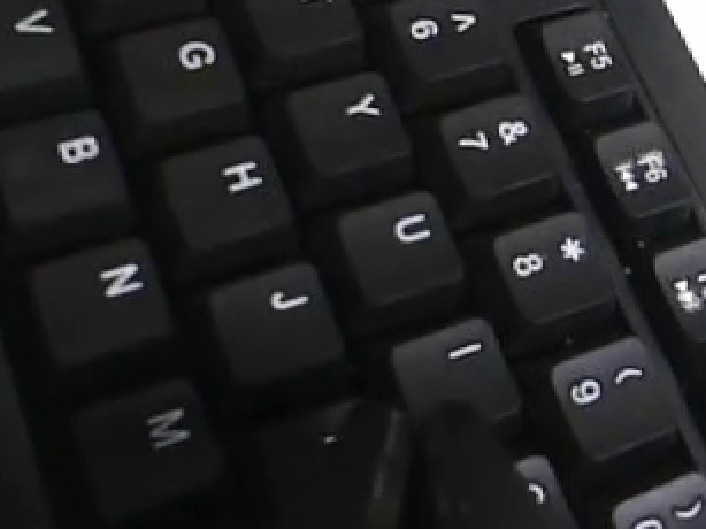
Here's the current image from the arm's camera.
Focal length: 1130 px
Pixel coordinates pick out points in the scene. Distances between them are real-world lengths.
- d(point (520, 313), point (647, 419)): 0.021 meters
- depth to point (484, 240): 0.153 meters
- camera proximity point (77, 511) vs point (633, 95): point (77, 511)
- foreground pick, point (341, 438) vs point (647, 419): point (341, 438)
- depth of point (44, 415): 0.138 meters
